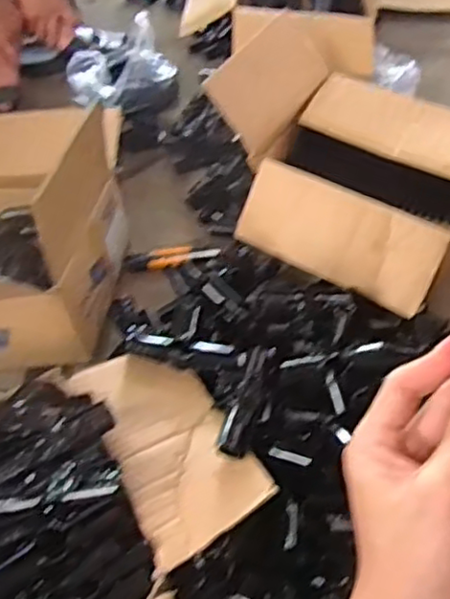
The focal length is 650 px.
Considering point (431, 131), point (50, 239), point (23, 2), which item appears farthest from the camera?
point (23, 2)

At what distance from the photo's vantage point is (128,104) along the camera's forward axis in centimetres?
130.1

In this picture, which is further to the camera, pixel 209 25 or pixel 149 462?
pixel 209 25

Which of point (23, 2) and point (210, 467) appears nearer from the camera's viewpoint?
point (210, 467)

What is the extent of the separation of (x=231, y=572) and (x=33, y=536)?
20.1cm

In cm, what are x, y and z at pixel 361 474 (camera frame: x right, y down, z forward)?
(7.0, 8.7, 33.1)

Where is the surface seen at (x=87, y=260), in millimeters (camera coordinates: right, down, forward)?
(-185, -57, 945)

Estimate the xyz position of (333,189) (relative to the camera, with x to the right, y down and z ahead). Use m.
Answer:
(0.162, -0.164, 0.948)

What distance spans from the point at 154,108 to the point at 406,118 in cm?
54.3

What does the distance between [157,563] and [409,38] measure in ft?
4.092

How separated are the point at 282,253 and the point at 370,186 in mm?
291

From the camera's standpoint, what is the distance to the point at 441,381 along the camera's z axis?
330mm

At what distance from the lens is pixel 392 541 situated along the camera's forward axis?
299 mm

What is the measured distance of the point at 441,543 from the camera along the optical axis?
28.5cm

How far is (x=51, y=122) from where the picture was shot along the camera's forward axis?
4.171ft

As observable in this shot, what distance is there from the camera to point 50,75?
143.9cm

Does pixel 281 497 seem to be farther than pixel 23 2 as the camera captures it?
No

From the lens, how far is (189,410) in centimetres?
82.5

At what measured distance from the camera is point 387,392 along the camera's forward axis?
34.0 centimetres

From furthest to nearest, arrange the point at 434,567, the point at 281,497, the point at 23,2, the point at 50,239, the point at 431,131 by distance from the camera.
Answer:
the point at 23,2, the point at 431,131, the point at 50,239, the point at 281,497, the point at 434,567

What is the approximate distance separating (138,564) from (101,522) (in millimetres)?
55

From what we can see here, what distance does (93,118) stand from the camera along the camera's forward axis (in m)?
0.946

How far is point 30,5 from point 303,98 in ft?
2.035
